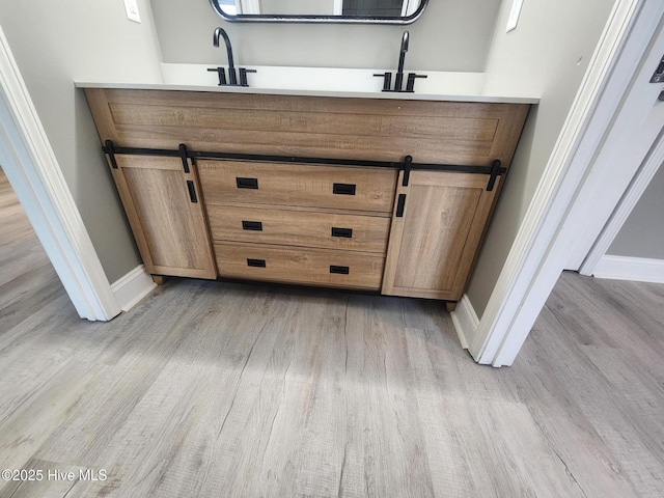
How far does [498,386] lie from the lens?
3.32ft

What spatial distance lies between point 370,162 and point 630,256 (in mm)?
1859

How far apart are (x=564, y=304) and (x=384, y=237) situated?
1169 millimetres

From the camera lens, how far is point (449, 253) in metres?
1.14

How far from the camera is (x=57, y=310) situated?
4.21 feet

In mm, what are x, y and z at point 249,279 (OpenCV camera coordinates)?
(-427, 159, 1360)

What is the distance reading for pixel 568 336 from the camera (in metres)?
1.25

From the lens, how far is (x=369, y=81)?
1.36 metres

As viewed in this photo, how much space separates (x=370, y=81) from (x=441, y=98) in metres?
0.64

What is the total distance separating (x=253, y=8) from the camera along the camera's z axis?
127 cm

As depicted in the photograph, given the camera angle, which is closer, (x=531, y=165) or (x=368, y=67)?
(x=531, y=165)

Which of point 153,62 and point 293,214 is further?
point 153,62

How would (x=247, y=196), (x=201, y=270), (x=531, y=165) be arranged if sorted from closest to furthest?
(x=531, y=165), (x=247, y=196), (x=201, y=270)

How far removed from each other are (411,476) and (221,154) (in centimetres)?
126

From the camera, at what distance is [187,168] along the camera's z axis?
3.51ft

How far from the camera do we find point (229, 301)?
138 centimetres

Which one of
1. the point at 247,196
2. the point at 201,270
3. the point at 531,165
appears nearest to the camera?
the point at 531,165

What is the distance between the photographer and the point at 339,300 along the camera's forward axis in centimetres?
141

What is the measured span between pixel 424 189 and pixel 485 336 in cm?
62

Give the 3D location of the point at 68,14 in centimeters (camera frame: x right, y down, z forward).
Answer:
(-95, -84, 94)

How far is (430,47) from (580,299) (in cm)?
160

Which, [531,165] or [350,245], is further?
[350,245]

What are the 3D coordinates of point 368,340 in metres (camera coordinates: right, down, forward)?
(0.17, 0.41, 1.18)
